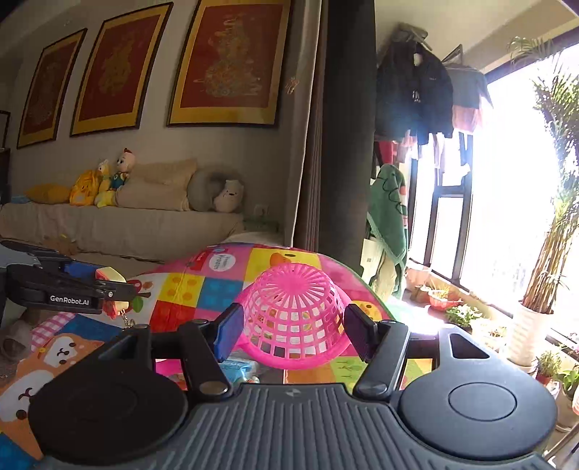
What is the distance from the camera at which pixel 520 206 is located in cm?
153.9

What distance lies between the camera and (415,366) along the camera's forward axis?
0.496m

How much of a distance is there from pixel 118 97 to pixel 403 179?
6.590 feet

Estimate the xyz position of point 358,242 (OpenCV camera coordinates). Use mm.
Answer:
(314, -11, 1275)

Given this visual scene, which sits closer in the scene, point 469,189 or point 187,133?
point 187,133

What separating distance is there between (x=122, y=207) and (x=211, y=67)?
100.7 centimetres

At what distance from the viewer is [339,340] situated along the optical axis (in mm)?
130

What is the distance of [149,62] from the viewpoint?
1.331 meters

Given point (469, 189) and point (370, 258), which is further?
point (469, 189)

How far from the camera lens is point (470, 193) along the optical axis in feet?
7.412

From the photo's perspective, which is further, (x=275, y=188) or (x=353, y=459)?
(x=275, y=188)

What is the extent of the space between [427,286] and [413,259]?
765mm

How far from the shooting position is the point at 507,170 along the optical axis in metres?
1.677

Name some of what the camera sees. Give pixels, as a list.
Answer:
- pink strainer (294,318)

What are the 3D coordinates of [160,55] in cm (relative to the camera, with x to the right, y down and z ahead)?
(-90.3, -128.4, 133.4)

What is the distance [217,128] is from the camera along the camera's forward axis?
4.742ft

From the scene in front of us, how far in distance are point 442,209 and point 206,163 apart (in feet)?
8.794

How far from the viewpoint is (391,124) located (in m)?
1.808
